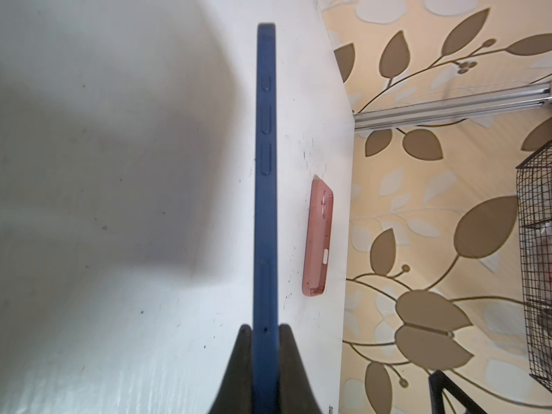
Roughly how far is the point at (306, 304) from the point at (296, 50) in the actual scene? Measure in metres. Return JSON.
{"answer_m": 0.298}
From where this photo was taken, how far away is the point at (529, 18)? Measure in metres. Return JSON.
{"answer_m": 0.372}
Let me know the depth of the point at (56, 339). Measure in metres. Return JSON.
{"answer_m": 0.080}
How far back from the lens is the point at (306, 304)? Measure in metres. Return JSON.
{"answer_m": 0.314}
